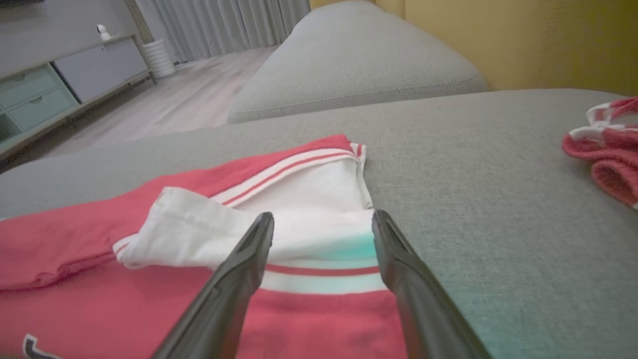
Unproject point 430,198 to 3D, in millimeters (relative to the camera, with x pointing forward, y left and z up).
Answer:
(167, -76, 0)

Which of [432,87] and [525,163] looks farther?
[432,87]

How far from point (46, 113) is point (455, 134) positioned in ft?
7.946

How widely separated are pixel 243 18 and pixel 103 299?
12.199 ft

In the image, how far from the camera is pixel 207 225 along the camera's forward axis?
142 millimetres

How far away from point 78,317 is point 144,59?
312.3cm

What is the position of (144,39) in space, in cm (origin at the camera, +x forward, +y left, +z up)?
(258.8, 190.1, 174.5)

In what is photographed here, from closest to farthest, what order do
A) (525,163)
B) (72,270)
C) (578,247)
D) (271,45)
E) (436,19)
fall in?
(578,247) < (72,270) < (525,163) < (436,19) < (271,45)

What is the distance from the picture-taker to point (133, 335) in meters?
0.121

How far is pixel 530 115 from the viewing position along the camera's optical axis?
0.781 feet

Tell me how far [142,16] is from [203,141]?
3.349 m

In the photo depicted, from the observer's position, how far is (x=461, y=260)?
0.432ft

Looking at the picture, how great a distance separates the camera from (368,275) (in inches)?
4.88

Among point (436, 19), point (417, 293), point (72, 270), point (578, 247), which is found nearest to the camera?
point (417, 293)

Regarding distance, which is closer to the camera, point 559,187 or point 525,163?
point 559,187

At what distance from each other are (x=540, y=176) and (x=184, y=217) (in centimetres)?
23.5

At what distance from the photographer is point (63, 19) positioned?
1904 millimetres

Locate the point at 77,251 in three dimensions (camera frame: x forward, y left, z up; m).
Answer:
(0.159, 0.163, -0.035)

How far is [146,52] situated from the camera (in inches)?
98.76

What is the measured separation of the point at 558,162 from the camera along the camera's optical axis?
0.579 ft

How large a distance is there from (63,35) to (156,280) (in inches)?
120.19

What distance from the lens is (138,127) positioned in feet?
5.217

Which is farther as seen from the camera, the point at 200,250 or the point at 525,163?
the point at 525,163
